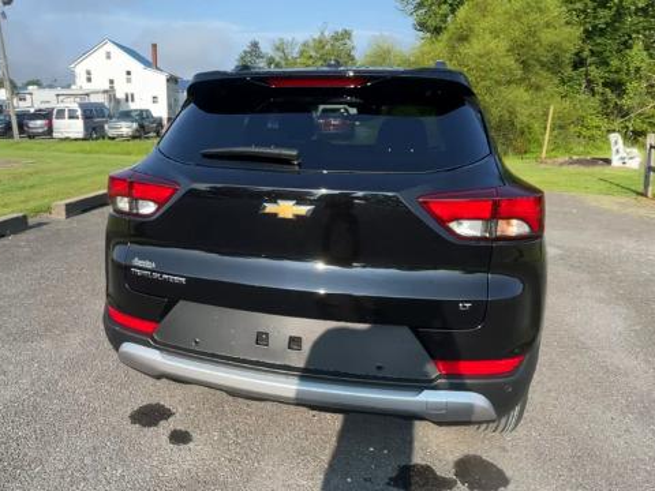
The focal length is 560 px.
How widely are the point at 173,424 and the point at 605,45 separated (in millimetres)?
34482

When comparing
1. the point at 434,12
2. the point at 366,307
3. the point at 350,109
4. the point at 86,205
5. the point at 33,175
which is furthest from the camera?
the point at 434,12

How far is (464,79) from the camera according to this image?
8.46ft

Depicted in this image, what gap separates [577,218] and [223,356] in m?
8.25

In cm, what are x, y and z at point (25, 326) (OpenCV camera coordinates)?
(-217, 58, 404)

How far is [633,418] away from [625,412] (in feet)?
0.20

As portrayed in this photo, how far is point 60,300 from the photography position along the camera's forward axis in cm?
462

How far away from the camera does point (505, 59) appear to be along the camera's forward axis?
24.0 m

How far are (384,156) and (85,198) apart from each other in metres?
7.44

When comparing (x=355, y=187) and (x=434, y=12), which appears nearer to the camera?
(x=355, y=187)

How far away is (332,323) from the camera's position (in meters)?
2.20

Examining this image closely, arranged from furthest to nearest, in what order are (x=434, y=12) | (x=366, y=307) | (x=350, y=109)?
(x=434, y=12), (x=350, y=109), (x=366, y=307)

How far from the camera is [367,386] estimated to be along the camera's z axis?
220 cm

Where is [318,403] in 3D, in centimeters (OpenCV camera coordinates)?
(-3, 62, 222)

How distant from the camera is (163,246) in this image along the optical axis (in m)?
2.42

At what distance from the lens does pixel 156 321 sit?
2463 mm

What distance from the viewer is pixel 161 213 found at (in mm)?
2408

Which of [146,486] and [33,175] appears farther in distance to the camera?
[33,175]

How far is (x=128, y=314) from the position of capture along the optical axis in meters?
2.54

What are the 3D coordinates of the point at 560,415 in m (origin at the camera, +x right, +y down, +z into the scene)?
(1.27, 0.93, 3.08)

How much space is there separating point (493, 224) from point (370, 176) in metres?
0.50

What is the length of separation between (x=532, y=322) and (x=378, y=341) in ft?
2.12

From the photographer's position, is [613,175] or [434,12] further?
[434,12]
